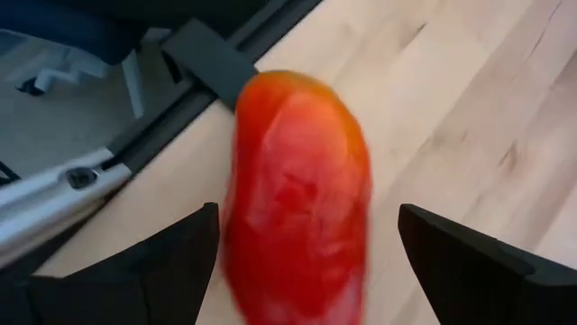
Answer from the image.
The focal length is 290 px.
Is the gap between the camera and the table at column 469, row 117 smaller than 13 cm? Nope
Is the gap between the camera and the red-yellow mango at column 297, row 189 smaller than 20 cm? Yep
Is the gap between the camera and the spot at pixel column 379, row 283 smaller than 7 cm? Nope
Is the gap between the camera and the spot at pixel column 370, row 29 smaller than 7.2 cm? Nope
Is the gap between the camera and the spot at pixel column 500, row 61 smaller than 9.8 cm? Nope
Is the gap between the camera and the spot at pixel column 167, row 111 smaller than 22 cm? Yep
